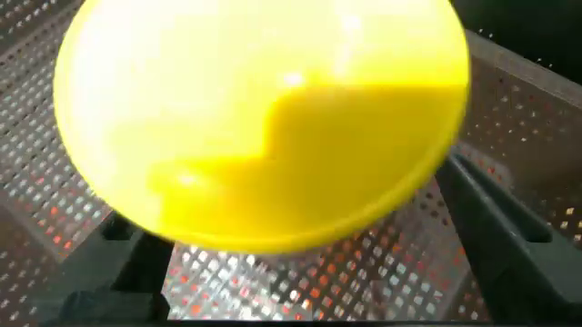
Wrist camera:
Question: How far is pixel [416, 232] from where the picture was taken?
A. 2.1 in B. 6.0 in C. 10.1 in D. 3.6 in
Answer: C. 10.1 in

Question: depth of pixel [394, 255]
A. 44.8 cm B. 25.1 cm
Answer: B. 25.1 cm

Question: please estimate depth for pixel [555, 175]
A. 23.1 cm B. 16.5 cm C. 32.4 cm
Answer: A. 23.1 cm

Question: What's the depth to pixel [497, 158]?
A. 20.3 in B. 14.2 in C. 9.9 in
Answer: C. 9.9 in

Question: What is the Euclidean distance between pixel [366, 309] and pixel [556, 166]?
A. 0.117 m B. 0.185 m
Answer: B. 0.185 m

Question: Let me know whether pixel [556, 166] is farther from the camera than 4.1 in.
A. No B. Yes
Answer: B. Yes

